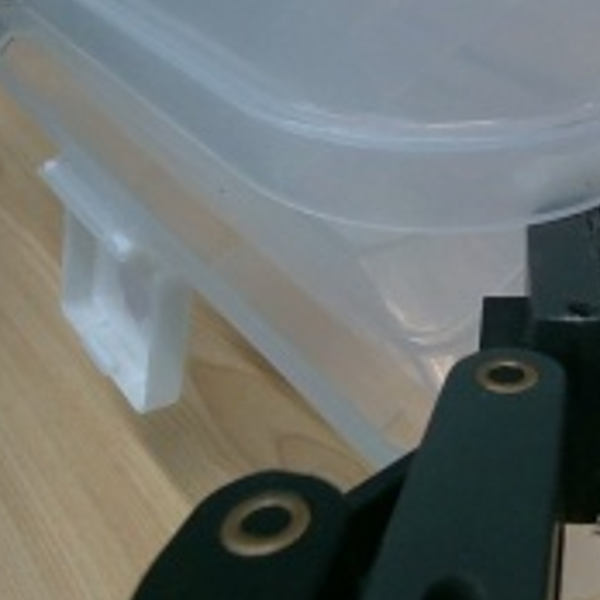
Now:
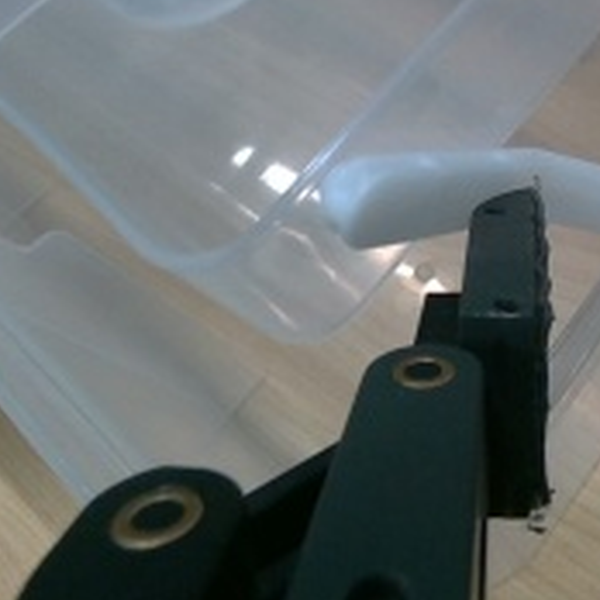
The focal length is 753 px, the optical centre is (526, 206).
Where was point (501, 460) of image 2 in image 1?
on the gripper
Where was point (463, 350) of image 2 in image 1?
on the gripper
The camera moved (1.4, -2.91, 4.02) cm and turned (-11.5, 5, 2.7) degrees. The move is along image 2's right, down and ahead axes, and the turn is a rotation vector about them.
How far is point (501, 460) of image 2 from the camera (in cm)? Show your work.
Match in image 1: it moves with the camera, so can't triangulate
Depth by eye ≈ 7.9 cm
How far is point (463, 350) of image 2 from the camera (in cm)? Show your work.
Match in image 1: it moves with the camera, so can't triangulate
Depth by eye ≈ 7.8 cm
